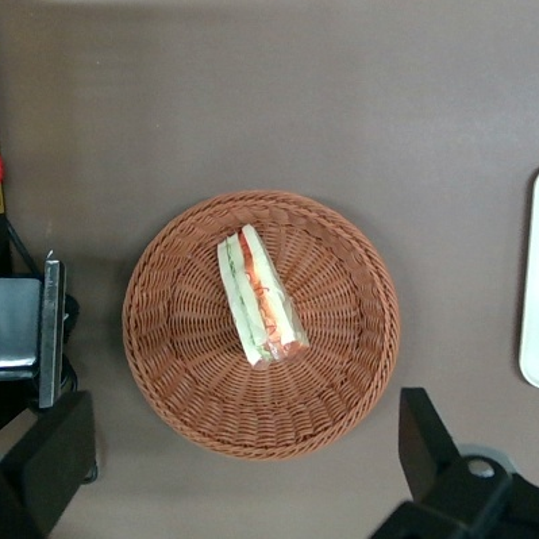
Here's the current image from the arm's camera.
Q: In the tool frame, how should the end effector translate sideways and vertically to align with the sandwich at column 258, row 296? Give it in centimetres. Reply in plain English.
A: The in-plane displacement from the gripper axis to the sandwich at column 258, row 296 amounts to 4.2 centimetres to the left and 7.8 centimetres down.
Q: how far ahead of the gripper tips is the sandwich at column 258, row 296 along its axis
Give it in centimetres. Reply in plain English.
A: The forward distance from the fingertips along the tool axis to the sandwich at column 258, row 296 is 34.0 centimetres.
